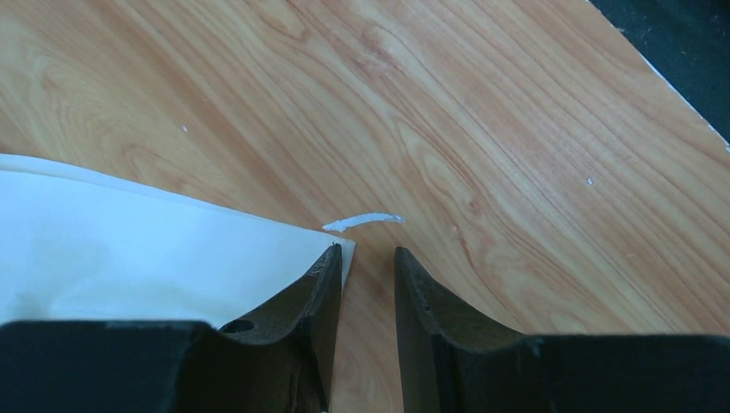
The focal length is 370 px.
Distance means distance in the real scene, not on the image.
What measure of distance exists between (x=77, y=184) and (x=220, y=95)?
89 millimetres

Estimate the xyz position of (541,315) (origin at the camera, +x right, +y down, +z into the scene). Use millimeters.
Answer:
(67, 42, 146)

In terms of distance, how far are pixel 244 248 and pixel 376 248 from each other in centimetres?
6.0

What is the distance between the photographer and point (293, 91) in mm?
147

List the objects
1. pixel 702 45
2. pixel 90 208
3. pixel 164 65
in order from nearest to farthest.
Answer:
1. pixel 702 45
2. pixel 164 65
3. pixel 90 208

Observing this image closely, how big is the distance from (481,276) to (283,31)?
12.3cm

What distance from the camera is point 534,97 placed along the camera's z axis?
0.13 meters

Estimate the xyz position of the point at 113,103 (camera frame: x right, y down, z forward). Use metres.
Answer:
(-0.116, -0.048, 0.165)

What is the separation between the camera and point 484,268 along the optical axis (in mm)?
147

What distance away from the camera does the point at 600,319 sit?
14.2cm

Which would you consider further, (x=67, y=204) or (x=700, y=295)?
(x=67, y=204)

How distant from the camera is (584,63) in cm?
12.5

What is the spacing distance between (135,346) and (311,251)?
12.7 centimetres

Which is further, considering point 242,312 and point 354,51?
point 242,312

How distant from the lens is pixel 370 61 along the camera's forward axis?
13.9 cm

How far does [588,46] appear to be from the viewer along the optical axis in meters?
0.12

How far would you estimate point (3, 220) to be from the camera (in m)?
0.19

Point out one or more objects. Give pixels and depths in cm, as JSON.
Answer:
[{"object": "waistband", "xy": [129, 249], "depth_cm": 17.8}]
